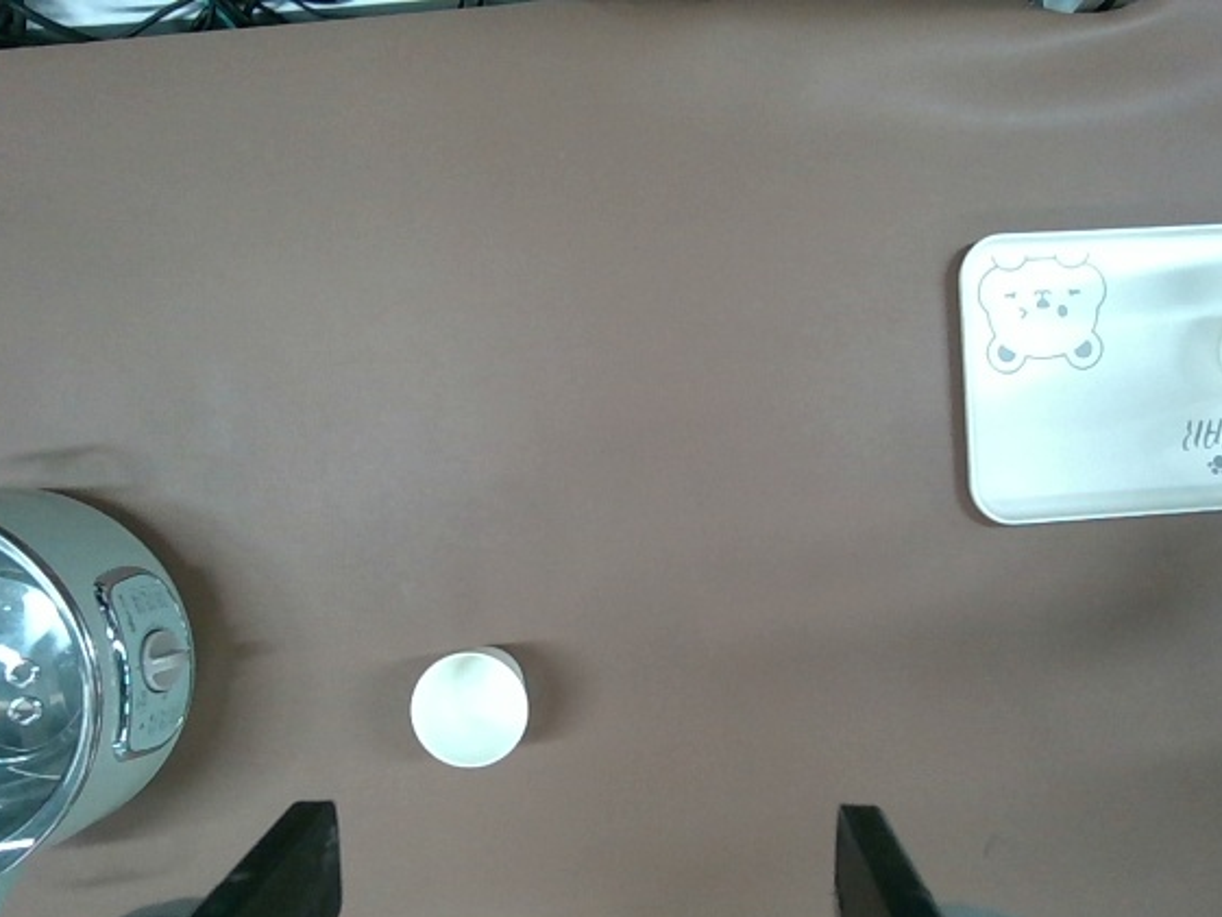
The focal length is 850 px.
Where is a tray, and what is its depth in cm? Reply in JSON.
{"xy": [1105, 412], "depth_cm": 65.5}
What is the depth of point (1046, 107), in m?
0.645
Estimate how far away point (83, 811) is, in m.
0.519
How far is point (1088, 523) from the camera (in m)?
0.660
